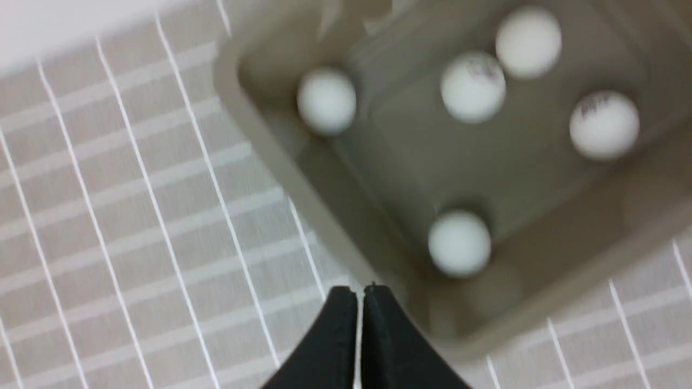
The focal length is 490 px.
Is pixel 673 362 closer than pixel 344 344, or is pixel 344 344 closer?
pixel 344 344

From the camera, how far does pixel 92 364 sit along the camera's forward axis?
36.3 centimetres

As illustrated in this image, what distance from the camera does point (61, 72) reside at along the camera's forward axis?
0.367 meters

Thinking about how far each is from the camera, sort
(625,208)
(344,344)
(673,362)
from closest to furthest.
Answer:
1. (344,344)
2. (625,208)
3. (673,362)

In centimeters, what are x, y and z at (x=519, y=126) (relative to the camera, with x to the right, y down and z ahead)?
(11.9, -5.2, 34.2)

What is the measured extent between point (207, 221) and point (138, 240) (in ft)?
0.175

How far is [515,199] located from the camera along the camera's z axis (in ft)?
1.119

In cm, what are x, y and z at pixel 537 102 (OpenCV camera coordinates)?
(13.1, -6.8, 34.1)

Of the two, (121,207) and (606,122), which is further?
(121,207)

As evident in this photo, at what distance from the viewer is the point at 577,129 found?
312 mm

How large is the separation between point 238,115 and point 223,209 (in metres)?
0.109

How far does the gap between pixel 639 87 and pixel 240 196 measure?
28.8 centimetres

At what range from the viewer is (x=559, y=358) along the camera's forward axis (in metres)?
0.339

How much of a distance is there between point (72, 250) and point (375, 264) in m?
0.241

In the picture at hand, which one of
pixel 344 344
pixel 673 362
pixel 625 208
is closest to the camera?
pixel 344 344

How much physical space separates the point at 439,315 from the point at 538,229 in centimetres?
10.0

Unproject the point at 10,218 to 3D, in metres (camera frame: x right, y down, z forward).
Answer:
(-0.254, 0.013, 0.368)

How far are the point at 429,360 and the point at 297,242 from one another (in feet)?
0.901

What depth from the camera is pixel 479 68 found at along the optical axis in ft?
1.025

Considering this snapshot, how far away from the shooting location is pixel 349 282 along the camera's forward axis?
349mm

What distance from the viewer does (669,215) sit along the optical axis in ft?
0.808

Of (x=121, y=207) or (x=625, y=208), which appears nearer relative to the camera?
(x=625, y=208)

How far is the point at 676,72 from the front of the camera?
33.5cm
